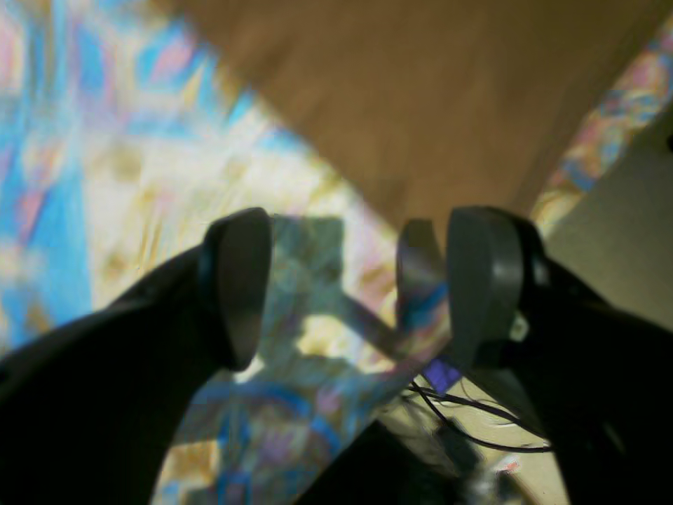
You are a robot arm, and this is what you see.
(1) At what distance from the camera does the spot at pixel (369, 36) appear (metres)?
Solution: Around 0.148 metres.
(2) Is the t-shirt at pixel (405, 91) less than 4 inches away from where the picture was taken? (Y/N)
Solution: N
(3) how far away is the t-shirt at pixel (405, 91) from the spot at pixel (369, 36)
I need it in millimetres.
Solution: It comes to 25 millimetres.
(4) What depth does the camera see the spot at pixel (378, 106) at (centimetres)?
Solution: Roughly 15.3 centimetres from the viewpoint.
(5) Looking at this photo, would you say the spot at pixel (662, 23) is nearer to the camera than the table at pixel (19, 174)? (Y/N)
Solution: N
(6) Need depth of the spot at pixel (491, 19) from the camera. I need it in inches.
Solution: It's about 6.3 inches away.
